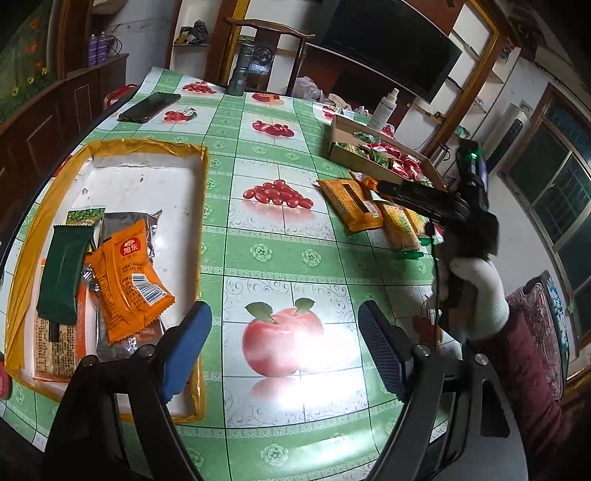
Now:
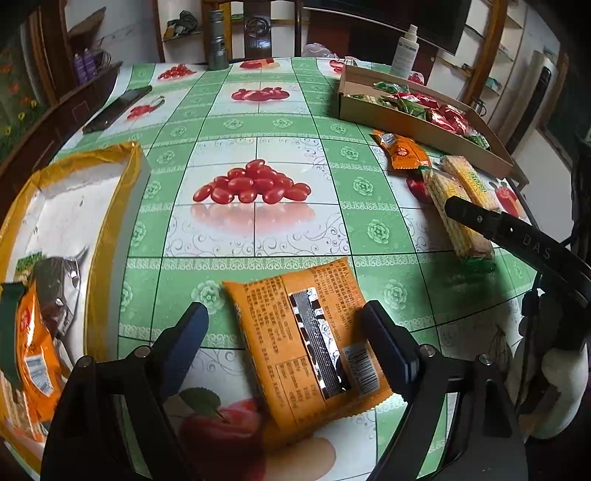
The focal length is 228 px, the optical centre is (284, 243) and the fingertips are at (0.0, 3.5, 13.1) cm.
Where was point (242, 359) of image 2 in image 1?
[284, 286]
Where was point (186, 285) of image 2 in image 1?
[245, 245]
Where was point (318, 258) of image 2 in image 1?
[319, 240]
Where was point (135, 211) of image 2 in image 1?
[203, 195]
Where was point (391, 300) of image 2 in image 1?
[358, 267]
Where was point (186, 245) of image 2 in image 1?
[243, 222]
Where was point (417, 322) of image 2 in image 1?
[372, 280]
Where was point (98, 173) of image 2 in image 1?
[160, 160]
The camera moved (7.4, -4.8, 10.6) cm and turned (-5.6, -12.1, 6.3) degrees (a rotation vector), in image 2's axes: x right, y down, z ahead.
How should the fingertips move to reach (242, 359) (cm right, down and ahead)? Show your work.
Same point in image 1: (284, 286)
Lens distortion: too large to triangulate
Depth by eye ≈ 11.6 cm
Right of the camera ≈ -2.4 cm
Down from the camera ≈ 6.6 cm
Offset = (right, down, depth) - fingertips = (-2.4, 6.6, 11.6) - (0.0, 3.5, 13.1) = (-2.4, 3.1, -1.5) cm
Between the fingers? no
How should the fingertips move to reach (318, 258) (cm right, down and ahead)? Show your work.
Same point in image 1: (319, 240)
Lens distortion: small
With the camera's turn undone = (319, 240) rotated by (5.6, 12.1, -6.3) degrees = (369, 210)
Disparity in x = 369 - 318 = 51 px
Pixels from centre = 369 - 284 = 85 px
Depth = (focal length × move right - pixels from centre × move ahead) / disparity = (228 × 7.4 - 85 × 10.6) / 51 = (1687.2 - 901) / 51 = 786.2 / 51 = 15.4 cm
Right of the camera = (x - centre x) × depth / focal length = (318 - 284) × 15.4 / 228 = 2.3 cm
Down from the camera = (y - centre y) × depth / focal length = (258 - 243) × 15.4 / 228 = 1.0 cm
Offset = (right, down, depth) - fingertips = (2.3, 1.0, 15.4) - (0.0, 3.5, 13.1) = (2.3, -2.5, 2.3) cm
Between the fingers? no
